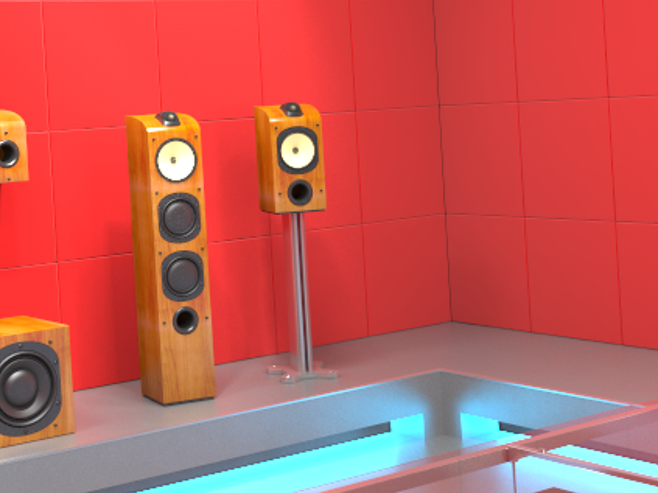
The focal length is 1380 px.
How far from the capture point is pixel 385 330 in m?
6.25

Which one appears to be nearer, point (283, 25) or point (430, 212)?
point (283, 25)

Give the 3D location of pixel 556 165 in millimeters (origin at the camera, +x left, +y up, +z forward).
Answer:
(-953, 344, 5870)

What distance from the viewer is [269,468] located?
504 cm

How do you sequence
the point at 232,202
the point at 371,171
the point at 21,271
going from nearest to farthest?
1. the point at 21,271
2. the point at 232,202
3. the point at 371,171

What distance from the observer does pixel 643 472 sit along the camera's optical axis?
2.27 meters

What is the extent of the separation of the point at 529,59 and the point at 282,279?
1.41 meters

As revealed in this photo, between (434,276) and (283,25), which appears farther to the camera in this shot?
(434,276)

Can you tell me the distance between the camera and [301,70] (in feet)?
19.3

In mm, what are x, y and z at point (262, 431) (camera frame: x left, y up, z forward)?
(236, -641, 4883)

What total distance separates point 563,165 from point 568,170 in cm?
3

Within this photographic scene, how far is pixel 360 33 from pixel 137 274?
1.68 meters

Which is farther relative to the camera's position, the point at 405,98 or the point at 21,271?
the point at 405,98

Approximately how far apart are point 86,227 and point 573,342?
2.06m

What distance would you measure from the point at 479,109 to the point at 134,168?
1845 millimetres

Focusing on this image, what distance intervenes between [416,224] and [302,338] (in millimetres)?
1207

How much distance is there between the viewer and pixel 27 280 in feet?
16.9

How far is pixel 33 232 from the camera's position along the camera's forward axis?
16.9ft

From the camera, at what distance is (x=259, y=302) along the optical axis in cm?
582

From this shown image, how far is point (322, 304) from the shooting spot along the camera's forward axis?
19.8 feet

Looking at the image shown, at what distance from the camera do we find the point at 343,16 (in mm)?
6017

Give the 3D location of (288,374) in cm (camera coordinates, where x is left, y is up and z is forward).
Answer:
(16, -48, 533)

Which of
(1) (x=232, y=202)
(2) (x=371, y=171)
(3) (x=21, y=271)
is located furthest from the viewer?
(2) (x=371, y=171)
